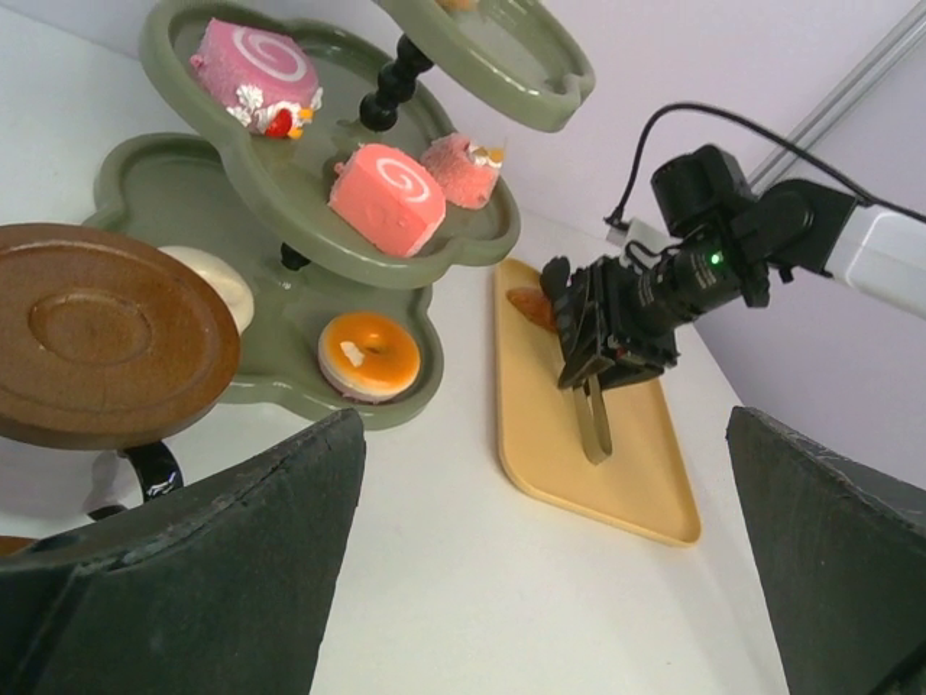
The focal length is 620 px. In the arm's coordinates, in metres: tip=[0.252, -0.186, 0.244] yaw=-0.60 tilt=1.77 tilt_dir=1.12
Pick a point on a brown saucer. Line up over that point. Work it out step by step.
Brown saucer: pixel (87, 336)
Spot straight below the gripper: below the picture
Gap right in the picture ≈ -0.123 m
Gap up in the picture ≈ 0.090 m
Picture right, in the arm's axes = (cos(yaw), sin(yaw)) = (cos(-0.60), sin(-0.60)) = (0.825, -0.565)
Picture up, in the arm's axes = (-sin(yaw), cos(yaw)) = (0.565, 0.825)
Move = gap right · picture right + gap up · picture up = -0.123 · (0.825, -0.565) + 0.090 · (0.565, 0.825) = (-0.051, 0.144) m
Goal = tip + move = (0.252, -0.186) + (-0.051, 0.144) = (0.201, -0.042) m
Distance to move = √((-0.051)² + 0.144²) = 0.153 m
Lined up to begin with (within 0.02 m)? 0.153 ≥ 0.02, so no
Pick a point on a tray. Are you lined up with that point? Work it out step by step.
Tray: pixel (168, 201)
Spot straight below the gripper: below the picture
Gap right in the picture ≈ -0.171 m
Gap up in the picture ≈ 0.299 m
Picture right, in the arm's axes = (cos(yaw), sin(yaw)) = (cos(-0.60), sin(-0.60)) = (0.825, -0.565)
Picture up, in the arm's axes = (-sin(yaw), cos(yaw)) = (0.565, 0.825)
Move = gap right · picture right + gap up · picture up = -0.171 · (0.825, -0.565) + 0.299 · (0.565, 0.825) = (0.028, 0.343) m
Goal = tip + move = (0.252, -0.186) + (0.028, 0.343) = (0.280, 0.157) m
Distance to move = √(0.028² + 0.343²) = 0.344 m
Lined up (within 0.02 m)? 0.344 ≥ 0.02, so no
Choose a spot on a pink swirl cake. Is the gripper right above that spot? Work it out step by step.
Pink swirl cake: pixel (253, 68)
Spot straight below the gripper: below the picture
Gap right in the picture ≈ -0.139 m
Gap up in the picture ≈ 0.230 m
Picture right, in the arm's axes = (cos(yaw), sin(yaw)) = (cos(-0.60), sin(-0.60)) = (0.825, -0.565)
Picture up, in the arm's axes = (-sin(yaw), cos(yaw)) = (0.565, 0.825)
Move = gap right · picture right + gap up · picture up = -0.139 · (0.825, -0.565) + 0.230 · (0.565, 0.825) = (0.015, 0.268) m
Goal = tip + move = (0.252, -0.186) + (0.015, 0.268) = (0.267, 0.082) m
Distance to move = √(0.015² + 0.268²) = 0.268 m
Lined up (within 0.02 m)? 0.268 ≥ 0.02, so no
